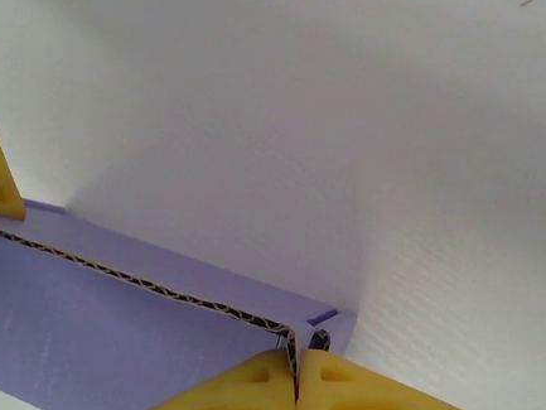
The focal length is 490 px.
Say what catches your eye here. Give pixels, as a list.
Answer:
- box (72, 317)

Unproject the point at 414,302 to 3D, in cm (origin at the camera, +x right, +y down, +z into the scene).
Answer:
(5.9, 4.0, 20.5)

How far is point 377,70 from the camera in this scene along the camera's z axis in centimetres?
21.9

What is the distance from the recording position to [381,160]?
0.21 metres

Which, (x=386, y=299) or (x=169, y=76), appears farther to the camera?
(x=169, y=76)

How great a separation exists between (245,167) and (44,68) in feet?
0.41

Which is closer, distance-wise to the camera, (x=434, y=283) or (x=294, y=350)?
(x=294, y=350)

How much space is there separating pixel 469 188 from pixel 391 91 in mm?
54

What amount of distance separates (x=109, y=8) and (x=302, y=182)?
0.14 metres

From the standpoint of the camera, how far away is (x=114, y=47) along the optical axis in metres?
0.25

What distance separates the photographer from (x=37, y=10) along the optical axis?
0.27 m

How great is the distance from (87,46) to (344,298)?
0.18 metres

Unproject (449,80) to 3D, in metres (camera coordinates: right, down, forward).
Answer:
(0.077, -0.055, 0.211)

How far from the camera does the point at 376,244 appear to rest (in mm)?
211

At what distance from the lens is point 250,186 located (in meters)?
0.23

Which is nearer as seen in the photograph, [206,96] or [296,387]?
[296,387]

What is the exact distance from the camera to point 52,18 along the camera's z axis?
26.5 cm

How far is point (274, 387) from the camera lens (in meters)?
0.08
